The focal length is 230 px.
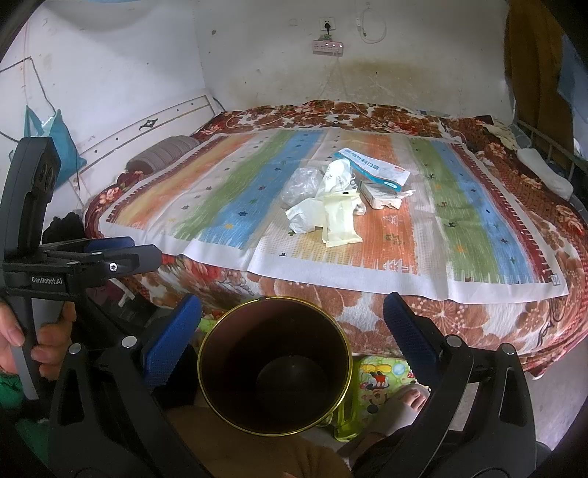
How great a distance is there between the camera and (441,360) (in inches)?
2.43

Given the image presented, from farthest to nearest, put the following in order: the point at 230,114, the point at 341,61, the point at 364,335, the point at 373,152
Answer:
the point at 230,114, the point at 341,61, the point at 373,152, the point at 364,335

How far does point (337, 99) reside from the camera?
121.2cm

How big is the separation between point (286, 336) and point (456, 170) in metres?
0.739

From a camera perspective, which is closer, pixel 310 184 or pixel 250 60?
pixel 310 184

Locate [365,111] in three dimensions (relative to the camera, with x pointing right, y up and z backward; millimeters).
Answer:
(416, 682, -1101)

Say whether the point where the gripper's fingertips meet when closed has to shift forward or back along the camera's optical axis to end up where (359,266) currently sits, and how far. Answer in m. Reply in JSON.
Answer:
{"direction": "forward", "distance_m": 0.226}

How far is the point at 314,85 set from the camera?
1198 millimetres

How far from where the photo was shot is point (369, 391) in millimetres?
433

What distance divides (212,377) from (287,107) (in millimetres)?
1467

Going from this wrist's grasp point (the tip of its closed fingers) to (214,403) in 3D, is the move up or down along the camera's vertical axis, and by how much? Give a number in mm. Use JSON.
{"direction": "down", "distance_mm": 220}

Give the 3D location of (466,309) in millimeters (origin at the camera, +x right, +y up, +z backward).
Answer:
(288, -126, -275)

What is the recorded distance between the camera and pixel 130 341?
69 mm

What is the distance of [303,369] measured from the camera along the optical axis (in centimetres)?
49.7

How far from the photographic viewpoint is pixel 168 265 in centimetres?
48.7

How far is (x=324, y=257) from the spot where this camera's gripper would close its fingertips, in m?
0.257

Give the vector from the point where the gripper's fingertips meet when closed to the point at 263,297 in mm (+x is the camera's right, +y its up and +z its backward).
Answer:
(-53, -80, -268)

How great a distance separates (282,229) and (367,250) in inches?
6.61

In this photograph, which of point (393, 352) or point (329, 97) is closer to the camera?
point (393, 352)

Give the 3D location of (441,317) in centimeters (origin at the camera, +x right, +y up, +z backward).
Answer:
(24.1, -13.7, -28.8)

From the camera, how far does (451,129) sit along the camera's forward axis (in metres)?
0.877

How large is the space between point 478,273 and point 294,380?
18.73 inches

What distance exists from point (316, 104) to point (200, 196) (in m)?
1.038

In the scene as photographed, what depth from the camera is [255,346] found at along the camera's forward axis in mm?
462

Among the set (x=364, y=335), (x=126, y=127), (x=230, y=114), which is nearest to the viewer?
(x=364, y=335)

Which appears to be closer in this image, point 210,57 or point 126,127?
point 126,127

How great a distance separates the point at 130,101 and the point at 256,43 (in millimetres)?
880
